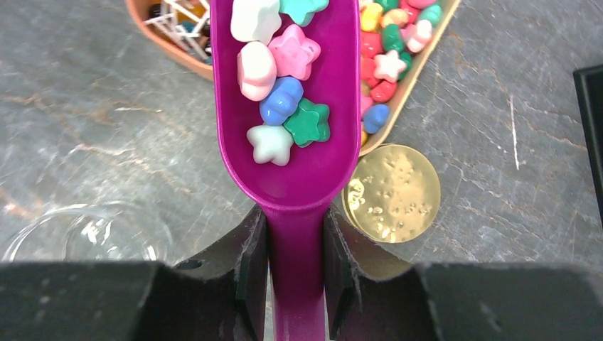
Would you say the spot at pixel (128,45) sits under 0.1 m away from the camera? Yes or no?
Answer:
No.
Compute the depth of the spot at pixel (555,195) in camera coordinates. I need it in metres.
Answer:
0.289 m.
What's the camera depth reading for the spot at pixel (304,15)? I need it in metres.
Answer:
0.125 m.
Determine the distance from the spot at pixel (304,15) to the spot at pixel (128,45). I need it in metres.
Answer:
0.178 m.
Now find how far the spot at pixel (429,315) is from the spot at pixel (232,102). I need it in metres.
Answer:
0.116 m.
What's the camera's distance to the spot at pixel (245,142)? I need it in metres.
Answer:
0.141 m.
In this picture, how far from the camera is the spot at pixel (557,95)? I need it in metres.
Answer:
0.291 m.
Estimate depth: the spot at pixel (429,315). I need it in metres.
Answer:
0.034 m.
